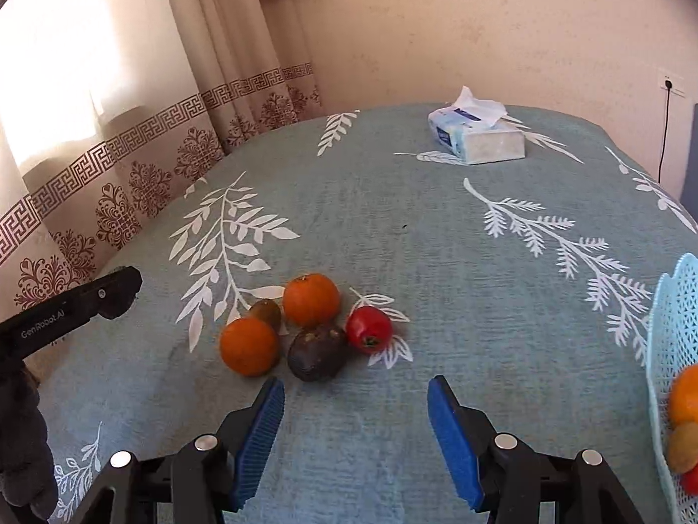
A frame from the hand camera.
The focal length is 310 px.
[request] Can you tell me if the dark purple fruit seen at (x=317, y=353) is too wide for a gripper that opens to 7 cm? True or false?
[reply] False
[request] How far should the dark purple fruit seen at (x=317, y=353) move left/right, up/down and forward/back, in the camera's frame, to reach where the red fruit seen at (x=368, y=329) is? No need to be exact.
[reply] Right 3 cm, then up 1 cm, then forward 1 cm
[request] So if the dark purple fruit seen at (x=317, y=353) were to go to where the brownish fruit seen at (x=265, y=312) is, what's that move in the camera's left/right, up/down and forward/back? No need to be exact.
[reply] Left 4 cm, then up 2 cm, then forward 4 cm
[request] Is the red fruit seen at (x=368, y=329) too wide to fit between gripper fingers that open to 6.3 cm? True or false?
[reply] False
